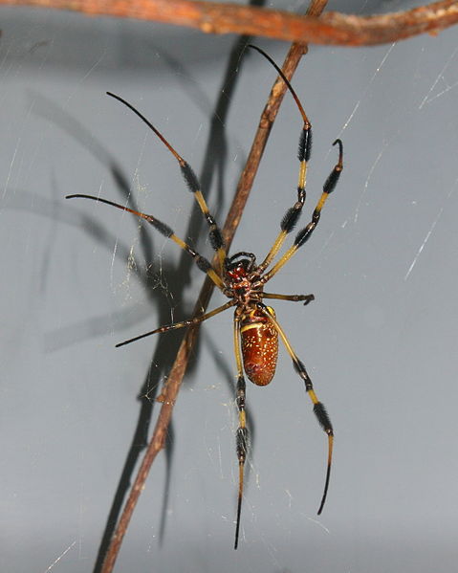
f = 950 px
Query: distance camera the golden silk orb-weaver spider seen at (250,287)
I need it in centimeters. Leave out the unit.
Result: 22.1
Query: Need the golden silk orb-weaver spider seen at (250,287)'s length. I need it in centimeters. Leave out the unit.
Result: 11.5
